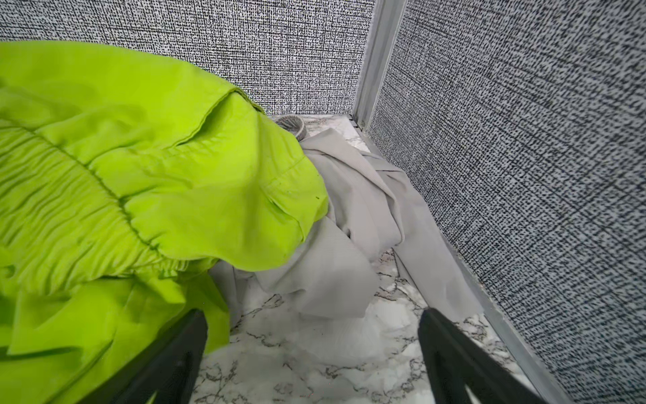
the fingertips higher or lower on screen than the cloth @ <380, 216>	Lower.
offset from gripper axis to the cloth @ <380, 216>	62 millimetres to the right; 23 millimetres down.
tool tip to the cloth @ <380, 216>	134 millimetres.
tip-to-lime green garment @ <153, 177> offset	83 millimetres to the left; 42 millimetres up; 49 millimetres forward.
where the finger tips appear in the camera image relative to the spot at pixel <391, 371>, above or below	Above.
